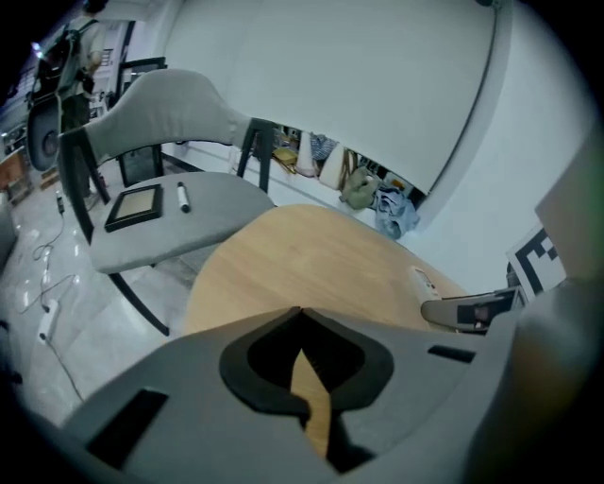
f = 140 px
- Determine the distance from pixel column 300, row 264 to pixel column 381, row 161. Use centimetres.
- 92.9cm.
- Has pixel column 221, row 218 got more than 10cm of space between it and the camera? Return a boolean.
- True
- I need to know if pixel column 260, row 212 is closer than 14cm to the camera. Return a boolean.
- False
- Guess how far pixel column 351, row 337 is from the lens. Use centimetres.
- 6.5cm.
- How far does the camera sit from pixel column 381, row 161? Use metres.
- 0.786m.
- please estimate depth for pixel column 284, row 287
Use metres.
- 0.191m.
